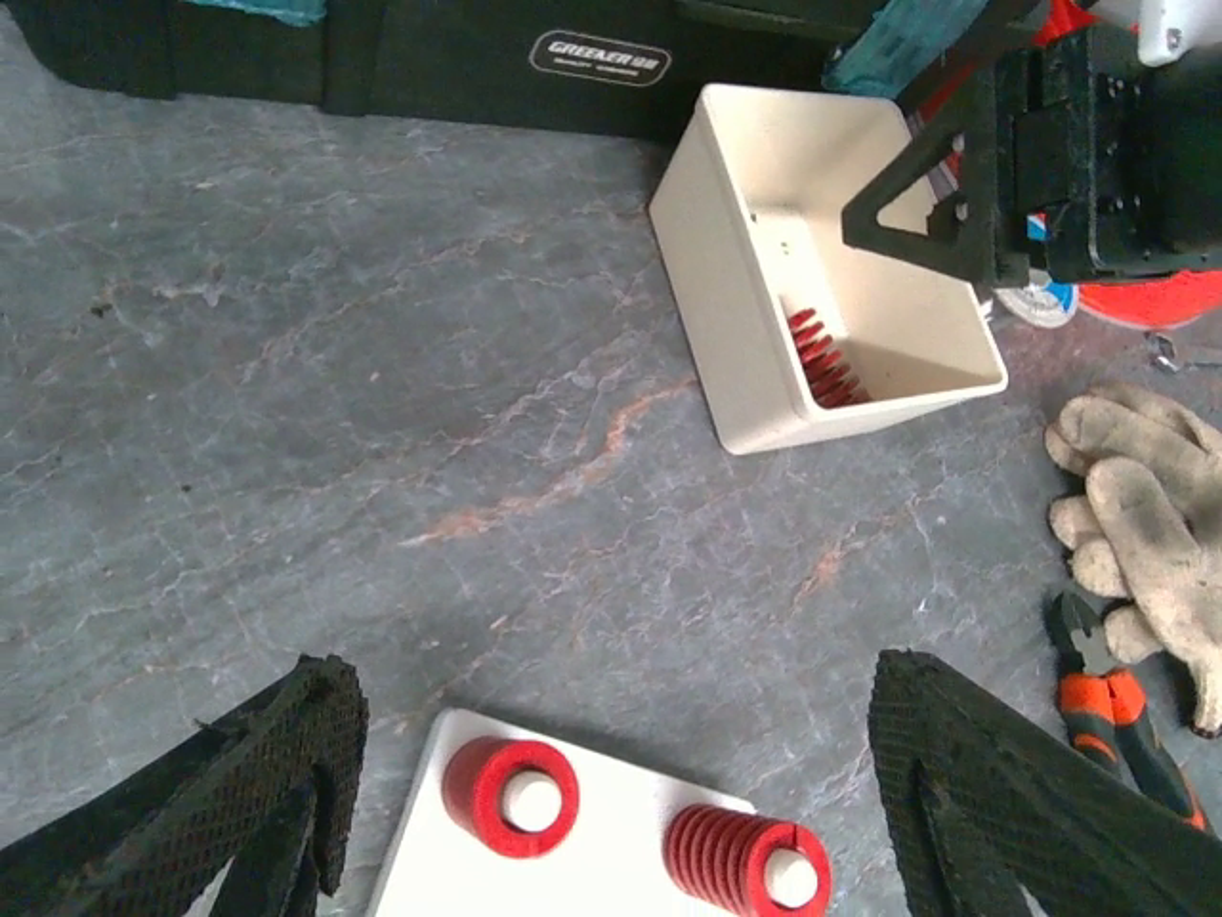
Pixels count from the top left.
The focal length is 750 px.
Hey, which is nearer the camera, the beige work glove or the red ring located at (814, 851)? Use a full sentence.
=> Comparing how far the beige work glove and the red ring located at (814, 851) are from the camera, the nearer is the red ring.
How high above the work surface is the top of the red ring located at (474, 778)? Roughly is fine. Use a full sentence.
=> Measured up from the work surface, the highest point of the red ring located at (474, 778) is at 3 inches.
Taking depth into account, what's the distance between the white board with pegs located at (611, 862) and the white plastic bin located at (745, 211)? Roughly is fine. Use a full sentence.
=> The white board with pegs located at (611, 862) and the white plastic bin located at (745, 211) are 10 inches apart.
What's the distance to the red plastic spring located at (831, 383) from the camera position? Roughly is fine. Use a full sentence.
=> The red plastic spring located at (831, 383) is at a depth of 14 inches.
